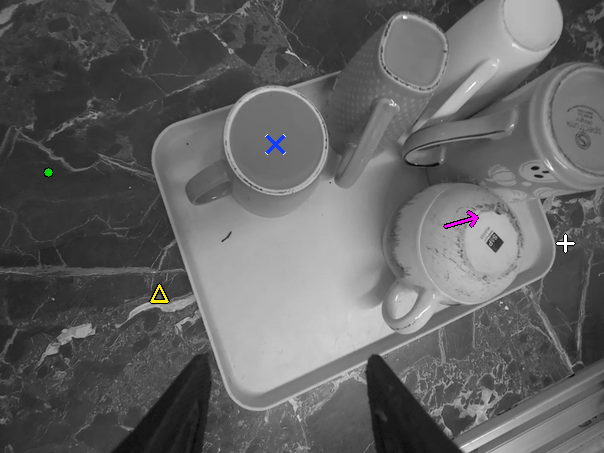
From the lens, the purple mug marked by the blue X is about 17.8 cm away.
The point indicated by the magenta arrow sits 19.5 cm from the camera.
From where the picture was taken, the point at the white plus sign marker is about 31.7 cm away.
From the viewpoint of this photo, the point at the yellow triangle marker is 24.1 cm away.
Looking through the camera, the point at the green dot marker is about 23.1 cm away.
